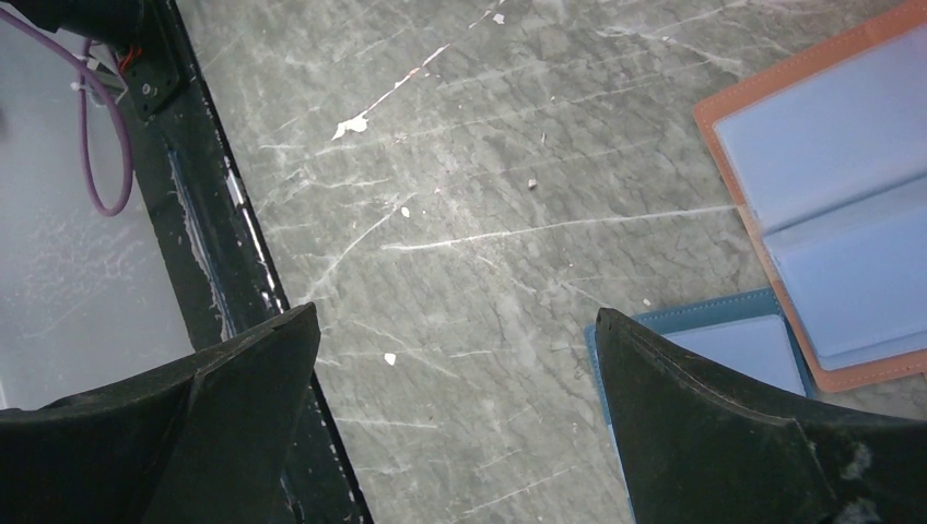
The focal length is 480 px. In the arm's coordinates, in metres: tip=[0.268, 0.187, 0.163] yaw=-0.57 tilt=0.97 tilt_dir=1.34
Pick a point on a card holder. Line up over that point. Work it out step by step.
Card holder: pixel (816, 128)
Going straight down, the gripper lands at: (574, 295)
Error right in the picture ≈ 0.120 m
Error up in the picture ≈ 0.082 m
Picture right, in the arm's axes = (cos(yaw), sin(yaw)) = (cos(-0.57), sin(-0.57)) = (0.842, -0.540)
Picture up, in the arm's axes = (-sin(yaw), cos(yaw)) = (0.540, 0.842)
Move = error right × picture right + error up × picture up = 0.120 × (0.842, -0.540) + 0.082 × (0.540, 0.842) = (0.145, 0.004) m
New position = tip + move = (0.268, 0.187) + (0.145, 0.004) = (0.413, 0.191) m
Distance to move = √(0.145² + 0.004²) = 0.145 m
Lined up already (within 0.02 m)? 0.145 ≥ 0.02, so no
